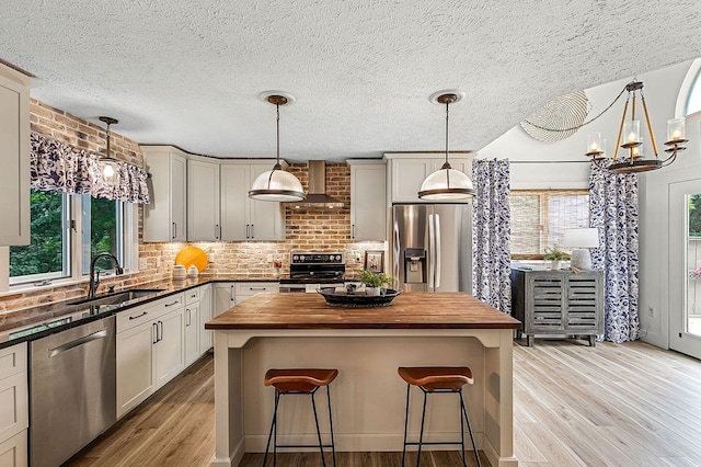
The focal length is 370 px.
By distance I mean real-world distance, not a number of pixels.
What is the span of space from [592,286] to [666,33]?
3.78m

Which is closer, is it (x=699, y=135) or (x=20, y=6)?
(x=20, y=6)

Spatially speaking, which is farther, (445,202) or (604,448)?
(445,202)

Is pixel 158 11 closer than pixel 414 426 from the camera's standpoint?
Yes

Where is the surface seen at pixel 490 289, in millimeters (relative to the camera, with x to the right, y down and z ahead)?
(1901, 768, 5098)

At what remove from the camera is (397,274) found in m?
4.45

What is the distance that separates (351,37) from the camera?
1.99 meters

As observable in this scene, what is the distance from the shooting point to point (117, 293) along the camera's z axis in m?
3.56

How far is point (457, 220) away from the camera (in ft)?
14.7

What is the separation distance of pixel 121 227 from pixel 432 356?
3.52 m

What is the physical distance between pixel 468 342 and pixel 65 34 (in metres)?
2.95

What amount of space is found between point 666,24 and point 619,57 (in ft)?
1.13

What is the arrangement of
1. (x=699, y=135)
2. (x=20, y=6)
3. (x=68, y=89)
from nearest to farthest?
1. (x=20, y=6)
2. (x=68, y=89)
3. (x=699, y=135)

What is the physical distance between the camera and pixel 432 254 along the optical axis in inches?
173

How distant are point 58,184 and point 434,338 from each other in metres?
3.06

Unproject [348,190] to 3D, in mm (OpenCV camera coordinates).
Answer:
(-24, -621, 5375)

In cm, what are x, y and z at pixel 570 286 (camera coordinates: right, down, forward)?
(289, 70, 493)

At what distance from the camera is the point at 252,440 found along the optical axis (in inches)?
98.5

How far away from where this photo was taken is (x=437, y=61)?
225cm

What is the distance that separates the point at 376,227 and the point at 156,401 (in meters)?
3.08

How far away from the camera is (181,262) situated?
5.01 meters

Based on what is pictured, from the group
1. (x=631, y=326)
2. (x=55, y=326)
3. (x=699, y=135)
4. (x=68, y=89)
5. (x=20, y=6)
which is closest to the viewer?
(x=20, y=6)

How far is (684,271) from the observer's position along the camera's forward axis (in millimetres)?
4465
